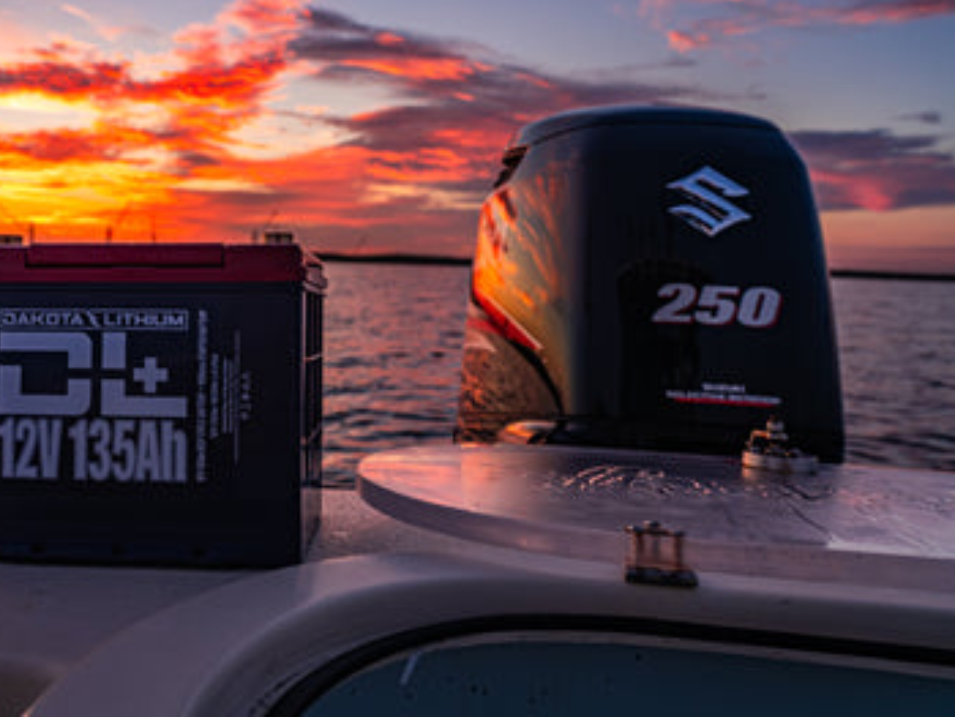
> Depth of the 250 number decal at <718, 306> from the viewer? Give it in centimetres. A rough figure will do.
165 centimetres.
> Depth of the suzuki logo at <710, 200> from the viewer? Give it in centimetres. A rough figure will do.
169 centimetres.
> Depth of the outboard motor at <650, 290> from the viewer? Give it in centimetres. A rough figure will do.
167 centimetres.
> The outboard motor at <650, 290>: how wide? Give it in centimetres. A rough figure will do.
52 centimetres.
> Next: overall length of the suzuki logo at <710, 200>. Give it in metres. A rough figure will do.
0.13 metres.
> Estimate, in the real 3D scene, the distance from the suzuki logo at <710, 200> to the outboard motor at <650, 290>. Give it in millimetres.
162 millimetres.
